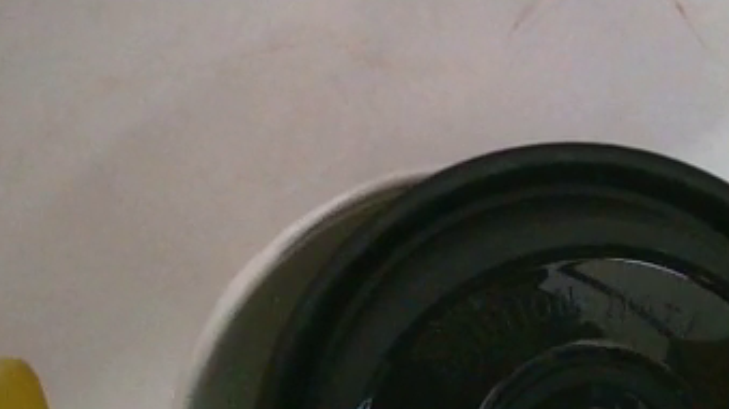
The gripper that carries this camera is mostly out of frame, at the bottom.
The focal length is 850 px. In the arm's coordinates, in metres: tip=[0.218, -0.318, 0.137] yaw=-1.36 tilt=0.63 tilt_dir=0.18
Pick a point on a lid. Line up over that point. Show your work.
Lid: pixel (573, 377)
Where the gripper would land: (466, 393)
Gap right in the image ≈ 0.013 m
Gap up in the image ≈ 0.002 m
Image right, in the arm's axes = (cos(yaw), sin(yaw)) = (cos(-1.36), sin(-1.36)) = (0.209, -0.978)
Image up, in the arm's axes = (-sin(yaw), cos(yaw)) = (0.978, 0.209)
Move = gap right × image right + gap up × image up = 0.013 × (0.209, -0.978) + 0.002 × (0.978, 0.209) = (0.005, -0.012) m
Goal = tip + move = (0.218, -0.318) + (0.005, -0.012) = (0.223, -0.330) m
Length of the move = √(0.005² + (-0.012)²) = 0.013 m
Lined up before moving (within 0.02 m)? 0.013 < 0.02, so yes
